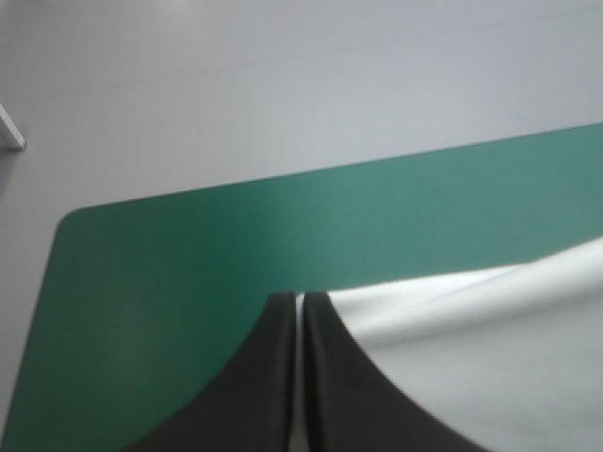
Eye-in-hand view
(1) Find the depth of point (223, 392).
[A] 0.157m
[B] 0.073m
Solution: [B] 0.073m
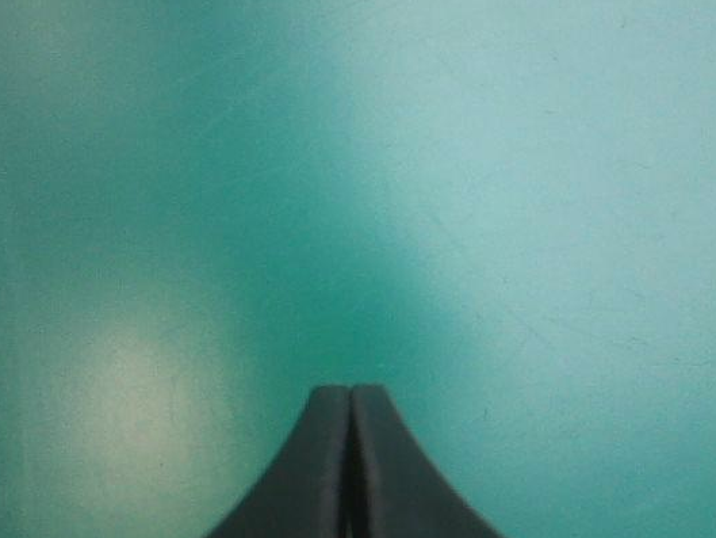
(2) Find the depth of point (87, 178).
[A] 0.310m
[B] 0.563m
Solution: [A] 0.310m
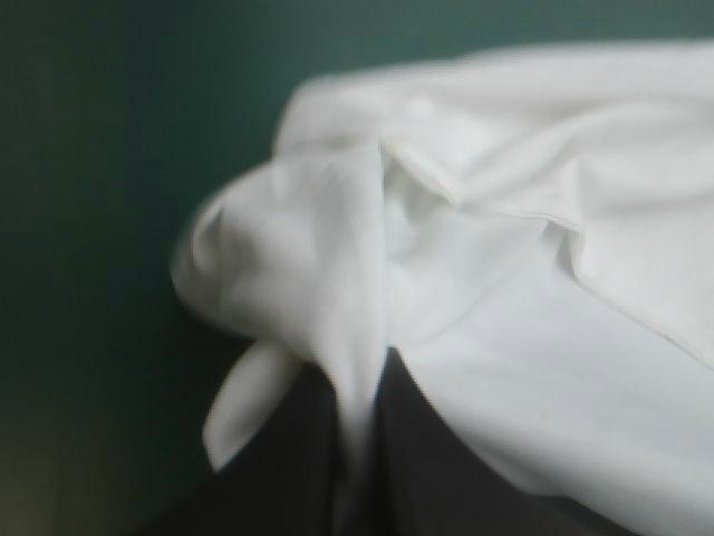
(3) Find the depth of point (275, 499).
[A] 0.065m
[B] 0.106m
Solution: [A] 0.065m
